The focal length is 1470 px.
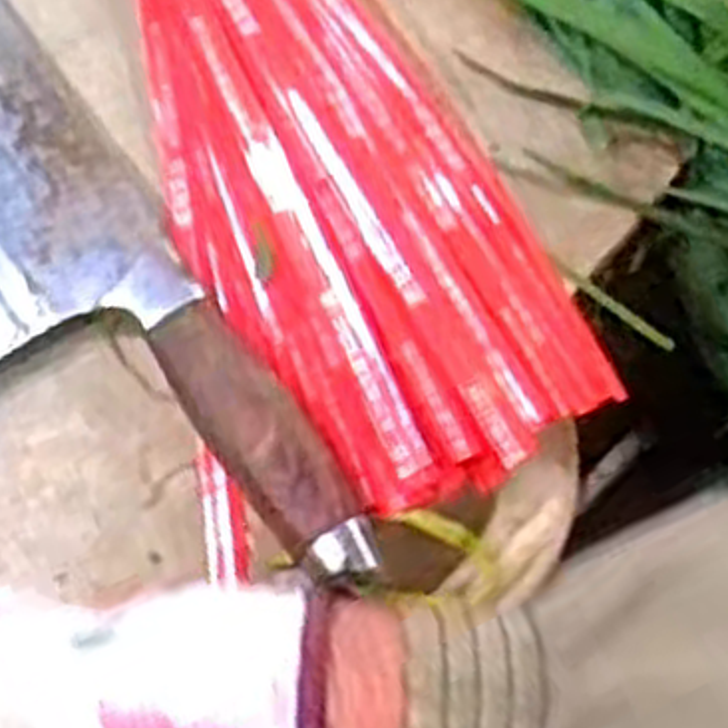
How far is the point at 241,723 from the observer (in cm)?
26.5

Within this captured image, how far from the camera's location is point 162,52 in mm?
515

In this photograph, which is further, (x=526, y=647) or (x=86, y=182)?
(x=86, y=182)

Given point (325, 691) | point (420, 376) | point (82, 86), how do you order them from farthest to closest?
point (82, 86)
point (420, 376)
point (325, 691)

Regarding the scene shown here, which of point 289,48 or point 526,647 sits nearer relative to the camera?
point 526,647

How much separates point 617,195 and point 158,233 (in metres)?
0.153

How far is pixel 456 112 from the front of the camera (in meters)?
0.505

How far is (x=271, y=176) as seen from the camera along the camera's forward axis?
1.576 ft

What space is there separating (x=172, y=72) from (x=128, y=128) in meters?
0.025

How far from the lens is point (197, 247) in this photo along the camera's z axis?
495 mm

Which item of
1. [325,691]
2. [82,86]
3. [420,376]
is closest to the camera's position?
[325,691]

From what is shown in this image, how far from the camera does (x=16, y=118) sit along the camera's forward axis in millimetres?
512

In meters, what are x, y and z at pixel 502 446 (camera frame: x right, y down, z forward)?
(0.042, 0.025, 0.445)

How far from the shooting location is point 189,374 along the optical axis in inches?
18.04

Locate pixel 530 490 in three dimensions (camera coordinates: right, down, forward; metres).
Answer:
(0.053, 0.040, 0.464)

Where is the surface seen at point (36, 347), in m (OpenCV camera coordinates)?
(-0.105, -0.005, 0.481)

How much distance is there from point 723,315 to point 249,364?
17.9 cm

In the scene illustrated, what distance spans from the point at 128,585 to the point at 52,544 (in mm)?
28

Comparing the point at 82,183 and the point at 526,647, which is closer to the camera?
the point at 526,647

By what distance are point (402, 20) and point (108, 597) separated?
0.737 feet

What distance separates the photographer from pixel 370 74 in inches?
19.44

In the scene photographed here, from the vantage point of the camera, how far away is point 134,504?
0.463 m
